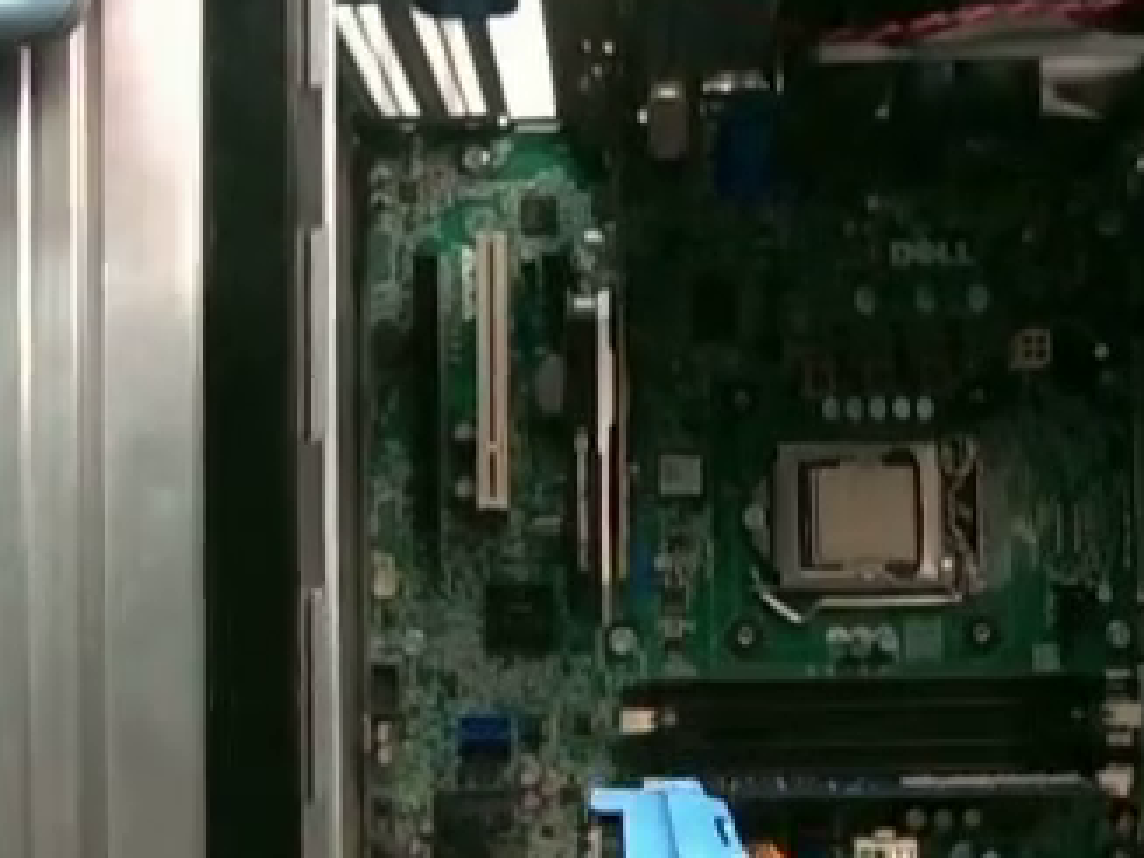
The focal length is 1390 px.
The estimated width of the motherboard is 244mm.
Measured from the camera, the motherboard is 440mm away.
